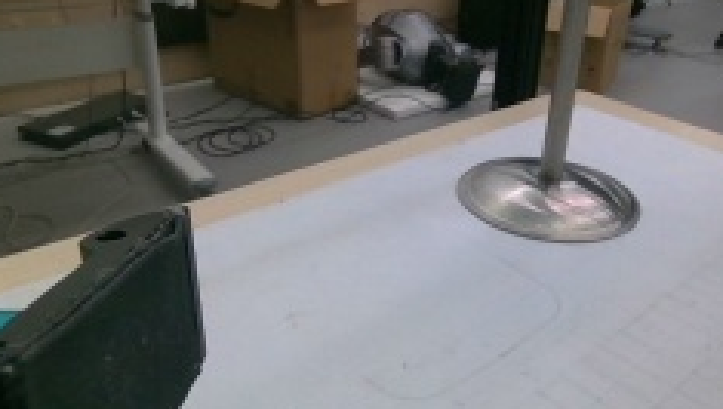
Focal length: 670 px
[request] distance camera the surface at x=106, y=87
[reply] The surface at x=106, y=87 sits about 100.7 inches away.
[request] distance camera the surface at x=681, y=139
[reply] The surface at x=681, y=139 sits about 26.1 inches away.
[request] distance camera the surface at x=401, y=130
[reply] The surface at x=401, y=130 sits about 94.4 inches away.
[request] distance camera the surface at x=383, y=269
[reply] The surface at x=383, y=269 sits about 17.6 inches away.
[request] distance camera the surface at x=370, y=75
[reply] The surface at x=370, y=75 sits about 110.1 inches away.
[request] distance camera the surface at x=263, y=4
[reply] The surface at x=263, y=4 sits about 88.5 inches away.
